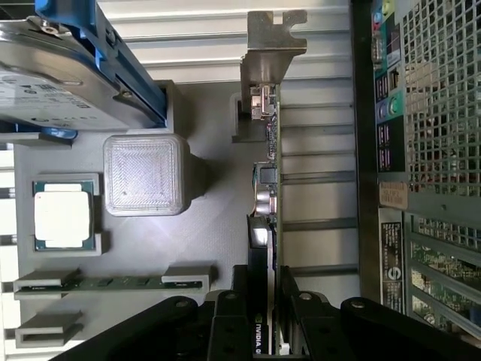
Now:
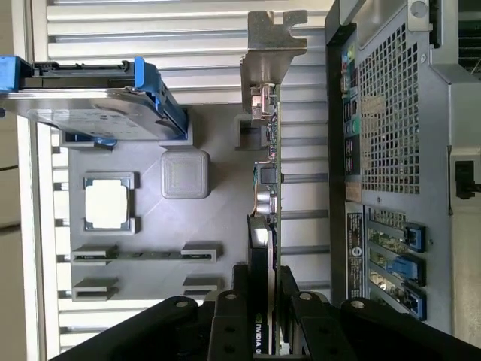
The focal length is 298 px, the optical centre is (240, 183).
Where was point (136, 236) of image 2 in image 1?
[104, 257]
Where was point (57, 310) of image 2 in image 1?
[4, 354]
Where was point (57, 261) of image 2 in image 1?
[3, 290]
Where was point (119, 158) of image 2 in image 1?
[80, 155]
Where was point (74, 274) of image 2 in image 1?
[23, 309]
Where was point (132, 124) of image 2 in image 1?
[80, 103]
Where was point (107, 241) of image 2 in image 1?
[66, 264]
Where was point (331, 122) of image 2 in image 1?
[358, 104]
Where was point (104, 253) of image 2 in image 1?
[59, 282]
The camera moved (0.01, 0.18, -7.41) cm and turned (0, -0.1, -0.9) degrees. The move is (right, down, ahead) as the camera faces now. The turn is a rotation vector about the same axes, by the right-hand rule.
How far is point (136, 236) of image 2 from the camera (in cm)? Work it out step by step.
Same point in image 1: (104, 257)
Lens distortion: small
Corrected for the turn = (104, 257) rotated by (0, 0.1, 0.9) degrees = (103, 255)
Disparity in x = 103 − 136 = -33 px
Pixels from centre = 103 − 240 = -137 px
Depth = (focal length × move right − pixels from centre × move ahead) ÷ disparity = (298 × 0.01 − (-137) × (-7.41)) ÷ (-33) = (2.98 − 1015.17) ÷ (-33) = -1012.19 ÷ (-33) = 30.7 cm
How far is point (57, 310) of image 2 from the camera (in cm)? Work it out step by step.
Same point in image 1: (4, 354)
Lens distortion: small
Corrected for the turn = (4, 354) rotated by (0, 0.1, 0.9) degrees = (2, 350)
Disparity in x = 2 − 57 = -55 px
Pixels from centre = 2 − 240 = -238 px
Depth = (focal length × move right − pixels from centre × move ahead) ÷ disparity = (298 × 0.01 − (-238) × (-7.41)) ÷ (-55) = (2.98 − 1763.58) ÷ (-55) = -1760.6 ÷ (-55) = 32.0 cm
